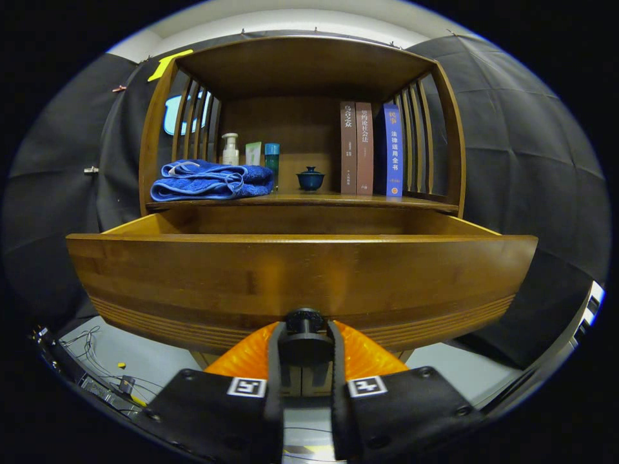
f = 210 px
[INFO] the teal bottle @ <271, 158> range from camera: 49.3 centimeters
[INFO] nearer to lens (the pump bottle @ <230, 149> / the folded blue towel @ <211, 180>): the folded blue towel
[INFO] camera distance difference the dark lidded teacup @ <311, 178> vs pixel <148, 327>: 36.9 centimeters
